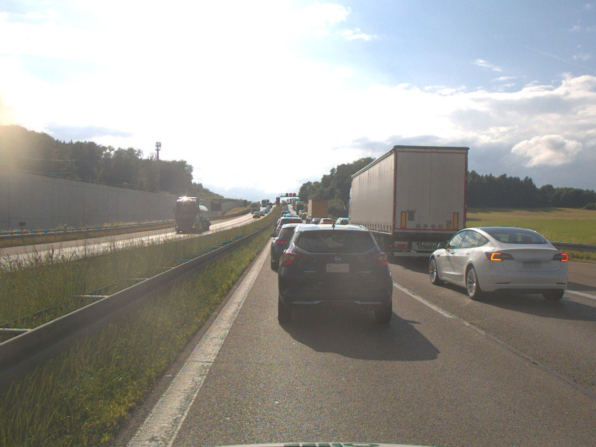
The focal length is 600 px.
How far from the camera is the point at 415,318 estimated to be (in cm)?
961

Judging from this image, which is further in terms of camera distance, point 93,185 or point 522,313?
point 93,185

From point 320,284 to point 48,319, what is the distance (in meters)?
4.46

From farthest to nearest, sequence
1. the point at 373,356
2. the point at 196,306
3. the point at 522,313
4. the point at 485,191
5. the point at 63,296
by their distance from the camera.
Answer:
the point at 485,191
the point at 522,313
the point at 196,306
the point at 373,356
the point at 63,296

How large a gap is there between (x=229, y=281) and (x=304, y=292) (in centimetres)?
549

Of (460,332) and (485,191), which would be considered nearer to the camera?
(460,332)

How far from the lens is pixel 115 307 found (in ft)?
21.3

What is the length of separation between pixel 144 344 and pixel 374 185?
2058 centimetres

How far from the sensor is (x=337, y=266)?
8640 millimetres

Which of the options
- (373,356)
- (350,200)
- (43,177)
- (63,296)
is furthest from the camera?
(43,177)

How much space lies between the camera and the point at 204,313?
9586 mm

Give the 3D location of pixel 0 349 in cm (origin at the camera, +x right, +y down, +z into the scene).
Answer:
(-191, 77, 387)

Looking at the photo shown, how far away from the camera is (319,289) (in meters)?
8.54

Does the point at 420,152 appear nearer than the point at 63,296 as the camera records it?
No

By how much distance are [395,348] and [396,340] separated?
2.08 feet

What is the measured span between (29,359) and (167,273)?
15.5ft

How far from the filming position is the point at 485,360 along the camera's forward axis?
6.69 metres

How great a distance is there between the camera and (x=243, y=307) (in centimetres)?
1068

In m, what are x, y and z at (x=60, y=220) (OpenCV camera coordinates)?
(-26.08, -0.28, 66.17)

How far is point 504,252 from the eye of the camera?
38.1 ft

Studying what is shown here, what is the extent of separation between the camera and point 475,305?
36.9ft

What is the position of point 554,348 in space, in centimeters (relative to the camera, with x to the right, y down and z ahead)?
(314, 146, 737)

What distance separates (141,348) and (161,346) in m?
0.88
